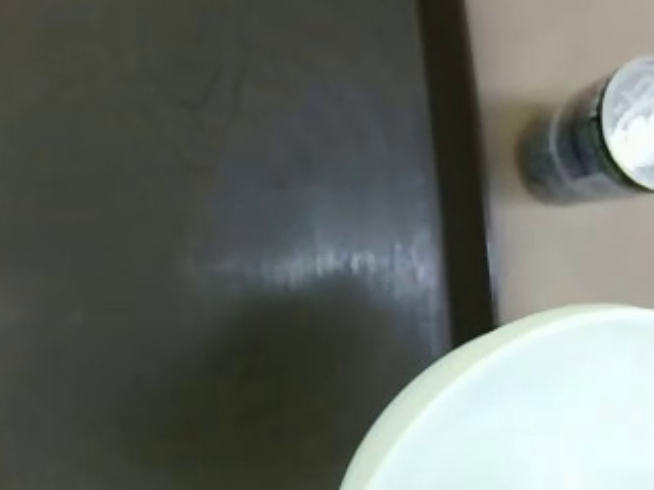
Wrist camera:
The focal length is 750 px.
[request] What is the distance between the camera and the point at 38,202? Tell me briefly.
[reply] Around 13 inches.
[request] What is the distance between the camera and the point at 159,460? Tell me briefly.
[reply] Around 14 inches.
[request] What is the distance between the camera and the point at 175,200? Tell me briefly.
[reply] Around 14 inches.
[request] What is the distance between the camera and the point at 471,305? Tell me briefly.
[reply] Around 14 inches.
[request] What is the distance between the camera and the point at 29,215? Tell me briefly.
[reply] Around 13 inches.
